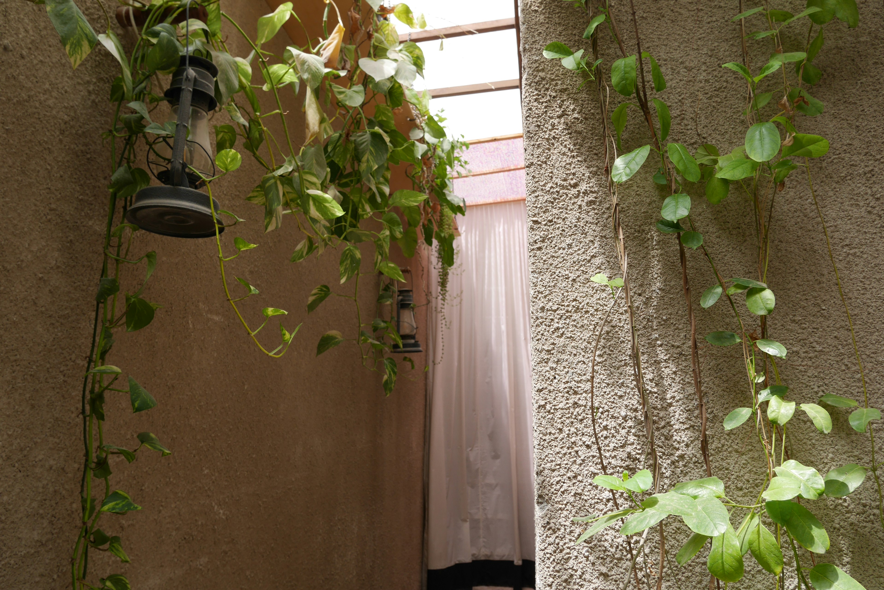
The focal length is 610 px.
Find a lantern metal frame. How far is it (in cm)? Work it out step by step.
Location: (406, 304)
Endpoints: (404, 268), (407, 351)
Size in pixels = √((407 - 404)² + (351 - 268)²) = 83 px
True size ≈ 30.5 cm
Depth = focal length × true size / size in pixels = 610 × 30.5 / 83 = 224.2 cm
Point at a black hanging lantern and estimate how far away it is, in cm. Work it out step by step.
Location: (180, 158)
Endpoints: (170, 234), (198, 57)
Size in pixels = √((198 - 170)² + (234 - 57)²) = 179 px
True size ≈ 27.5 cm
Depth = focal length × true size / size in pixels = 610 × 27.5 / 179 = 93.7 cm
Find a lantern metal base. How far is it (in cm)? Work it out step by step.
Location: (174, 212)
Endpoints: (130, 207), (220, 219)
Size in pixels = √((220 - 130)² + (219 - 207)²) = 91 px
True size ≈ 13.6 cm
Depth = focal length × true size / size in pixels = 610 × 13.6 / 91 = 91.2 cm
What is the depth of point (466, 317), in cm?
294.4
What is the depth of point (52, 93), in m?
0.978
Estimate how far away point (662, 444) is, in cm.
80.5
